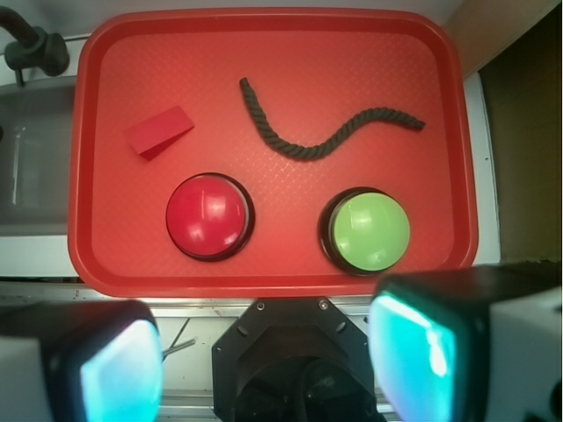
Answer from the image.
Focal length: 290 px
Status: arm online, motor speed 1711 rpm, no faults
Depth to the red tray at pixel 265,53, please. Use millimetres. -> The red tray at pixel 265,53 is at a depth of 311 mm.
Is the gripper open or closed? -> Open
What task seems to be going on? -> Handling objects on a tray
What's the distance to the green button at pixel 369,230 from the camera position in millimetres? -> The distance from the camera to the green button at pixel 369,230 is 265 mm.
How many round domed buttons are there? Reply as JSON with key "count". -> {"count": 2}
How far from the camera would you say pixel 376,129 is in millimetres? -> The distance from the camera to pixel 376,129 is 305 mm.
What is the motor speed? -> 1711 rpm
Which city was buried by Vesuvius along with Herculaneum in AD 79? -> Pompeii
